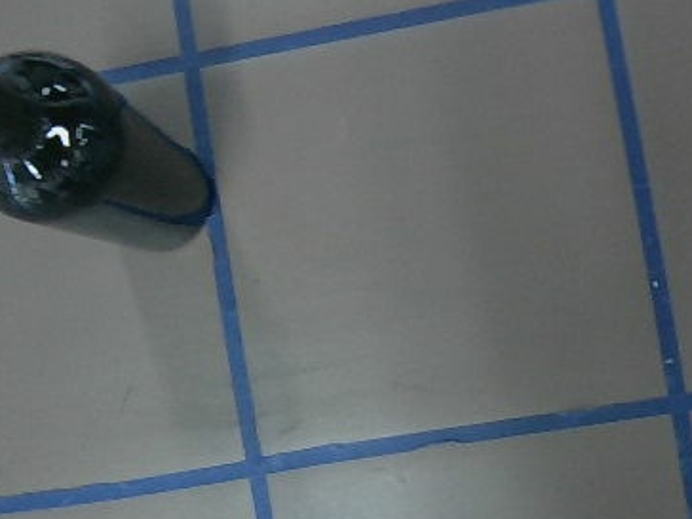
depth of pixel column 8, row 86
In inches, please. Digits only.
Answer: 12.7
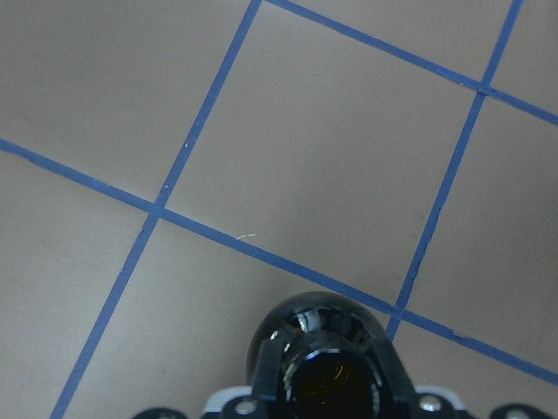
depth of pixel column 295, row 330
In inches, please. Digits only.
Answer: 7.4
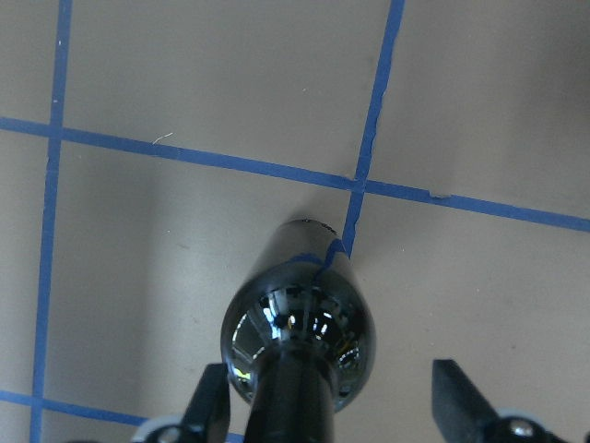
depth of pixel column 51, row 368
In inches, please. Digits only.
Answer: 14.6
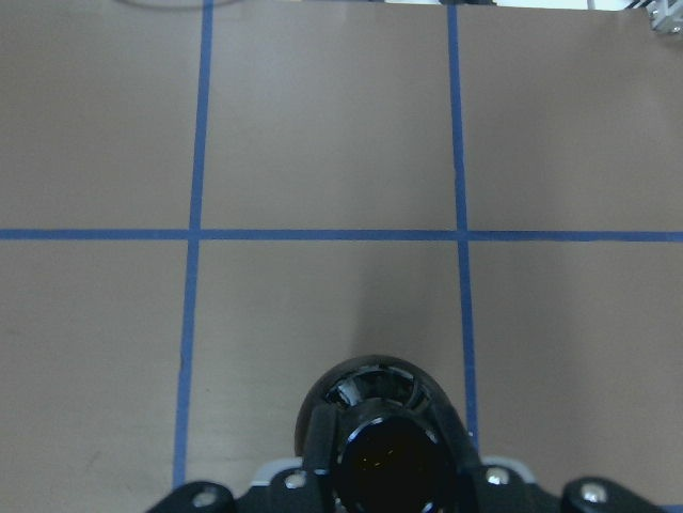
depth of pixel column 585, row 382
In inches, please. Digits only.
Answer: 16.9
